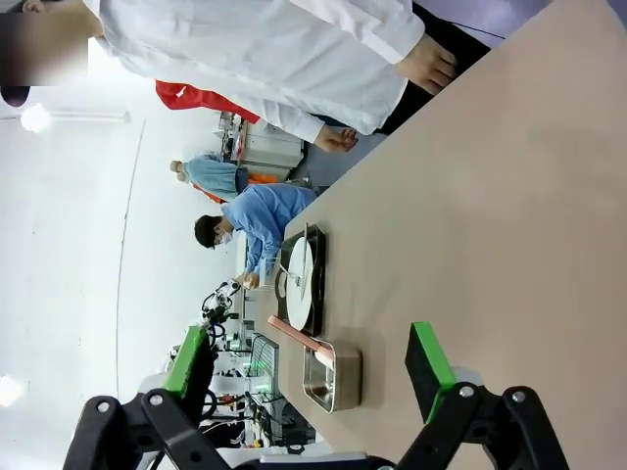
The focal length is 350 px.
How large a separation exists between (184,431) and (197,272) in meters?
4.163

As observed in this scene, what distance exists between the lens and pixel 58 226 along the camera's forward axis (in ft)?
11.211

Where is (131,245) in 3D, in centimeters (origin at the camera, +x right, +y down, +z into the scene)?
(-211.4, 4.4, 375.4)

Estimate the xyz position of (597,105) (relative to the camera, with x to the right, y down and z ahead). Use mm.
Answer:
(240, -116, 218)

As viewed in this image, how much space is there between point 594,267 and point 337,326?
1.819ft

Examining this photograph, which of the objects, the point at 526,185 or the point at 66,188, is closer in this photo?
the point at 526,185

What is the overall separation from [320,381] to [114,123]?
4383 millimetres

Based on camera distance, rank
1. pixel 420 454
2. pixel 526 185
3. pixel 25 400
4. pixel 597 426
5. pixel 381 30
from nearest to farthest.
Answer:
pixel 420 454
pixel 597 426
pixel 526 185
pixel 381 30
pixel 25 400

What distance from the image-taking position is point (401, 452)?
1.444ft

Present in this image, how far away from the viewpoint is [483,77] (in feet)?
1.192

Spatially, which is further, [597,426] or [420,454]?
[597,426]

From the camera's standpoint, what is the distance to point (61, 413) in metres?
3.066

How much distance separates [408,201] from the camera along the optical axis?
515mm

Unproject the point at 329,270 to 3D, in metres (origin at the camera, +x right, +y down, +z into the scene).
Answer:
(0.034, 0.067, 0.807)

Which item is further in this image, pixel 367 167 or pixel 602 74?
pixel 367 167

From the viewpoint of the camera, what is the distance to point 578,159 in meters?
0.242

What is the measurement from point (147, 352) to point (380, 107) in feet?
12.742

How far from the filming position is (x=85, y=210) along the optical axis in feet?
11.742

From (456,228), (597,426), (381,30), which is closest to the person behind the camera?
(597,426)

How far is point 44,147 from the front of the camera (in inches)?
135.16

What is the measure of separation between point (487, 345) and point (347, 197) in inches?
18.72

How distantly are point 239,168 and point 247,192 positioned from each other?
5.006 feet

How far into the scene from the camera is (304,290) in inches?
36.66
